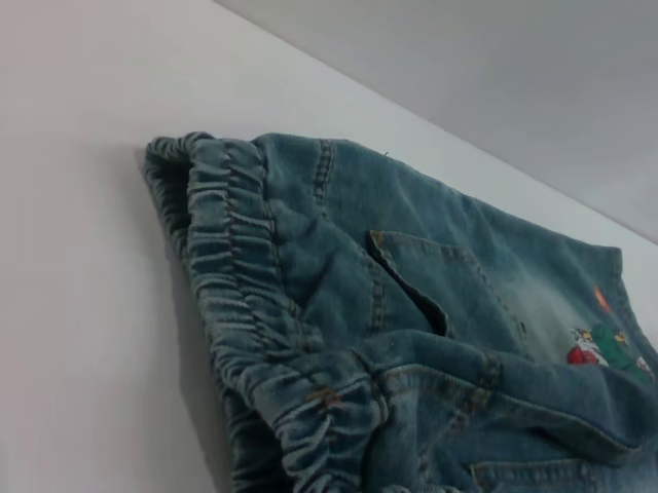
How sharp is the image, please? Slightly soft and blurry.
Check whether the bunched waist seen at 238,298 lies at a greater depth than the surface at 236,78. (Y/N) N
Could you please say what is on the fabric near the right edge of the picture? It is a small, colourful decoration with red, white and green parts.
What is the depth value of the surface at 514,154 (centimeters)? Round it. 62
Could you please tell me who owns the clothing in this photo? I'm sorry, but the photo can't show who owns it.
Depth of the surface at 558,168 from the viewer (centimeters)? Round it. 66
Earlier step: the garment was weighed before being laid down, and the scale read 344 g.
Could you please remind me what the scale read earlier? It read 344 g.
